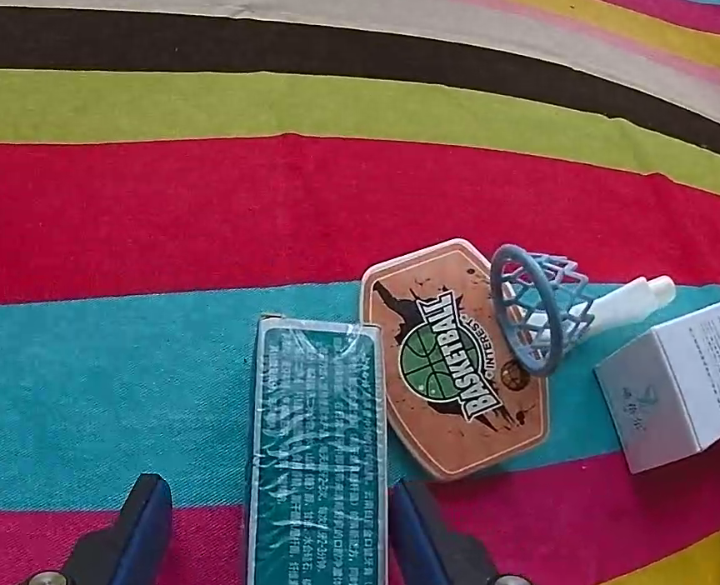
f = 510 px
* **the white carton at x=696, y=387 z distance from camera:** 136mm
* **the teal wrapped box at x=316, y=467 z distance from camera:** 106mm
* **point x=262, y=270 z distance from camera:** 160mm
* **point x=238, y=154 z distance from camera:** 181mm
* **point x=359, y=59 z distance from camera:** 229mm
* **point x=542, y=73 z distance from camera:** 269mm
